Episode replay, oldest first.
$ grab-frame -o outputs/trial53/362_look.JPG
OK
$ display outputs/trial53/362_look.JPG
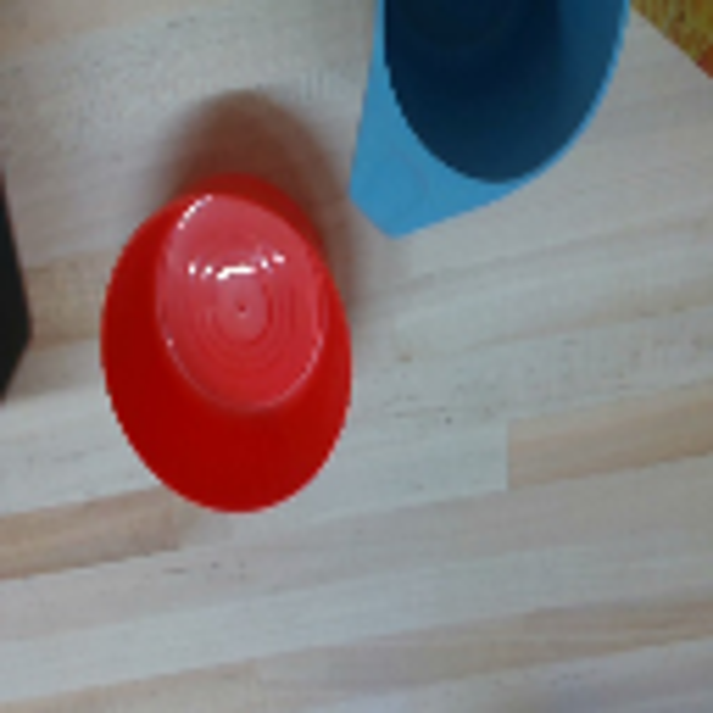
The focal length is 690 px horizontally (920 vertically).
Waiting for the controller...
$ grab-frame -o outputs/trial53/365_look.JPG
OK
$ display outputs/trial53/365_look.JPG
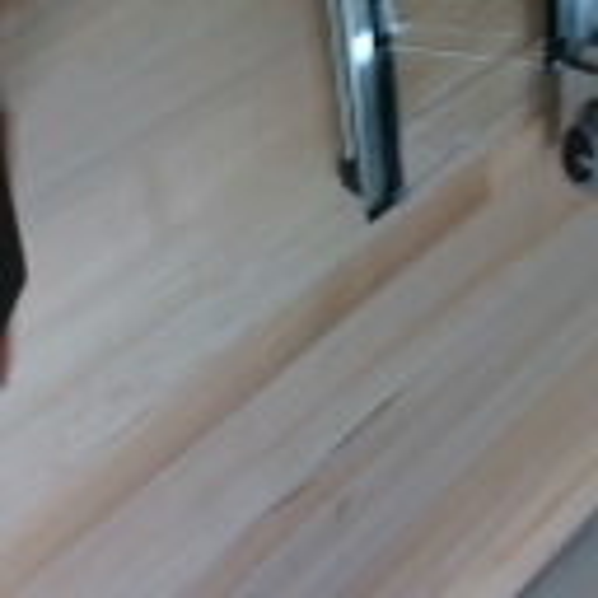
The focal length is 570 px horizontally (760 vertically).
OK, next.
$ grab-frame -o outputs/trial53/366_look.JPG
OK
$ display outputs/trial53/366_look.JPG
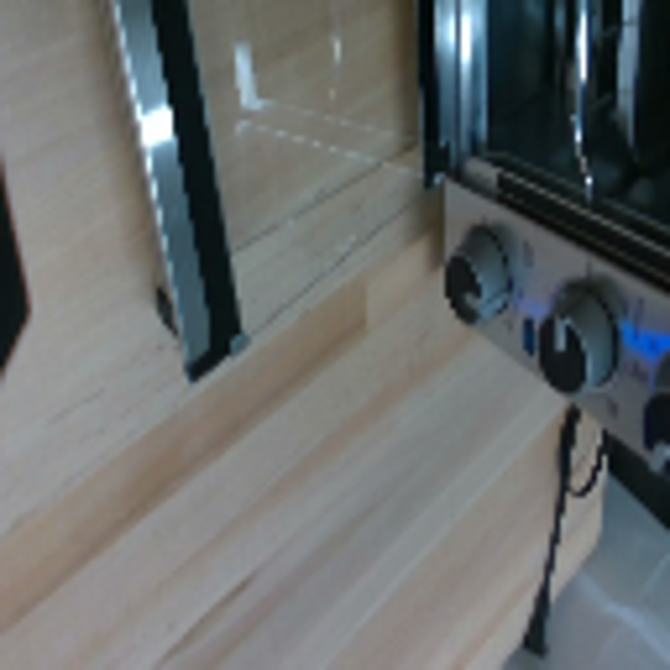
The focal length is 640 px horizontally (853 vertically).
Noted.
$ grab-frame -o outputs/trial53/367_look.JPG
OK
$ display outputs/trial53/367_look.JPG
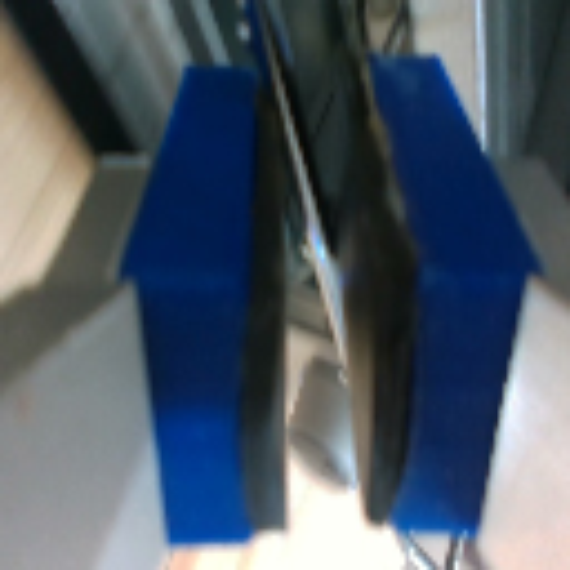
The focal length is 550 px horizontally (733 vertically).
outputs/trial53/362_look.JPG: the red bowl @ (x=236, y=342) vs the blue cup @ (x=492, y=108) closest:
blue cup
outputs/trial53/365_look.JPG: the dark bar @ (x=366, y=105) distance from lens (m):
0.33
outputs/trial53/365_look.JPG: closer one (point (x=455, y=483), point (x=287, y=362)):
point (x=287, y=362)
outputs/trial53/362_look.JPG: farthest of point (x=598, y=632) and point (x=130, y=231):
point (x=598, y=632)
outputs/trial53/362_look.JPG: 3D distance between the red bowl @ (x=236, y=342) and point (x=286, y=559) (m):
0.11
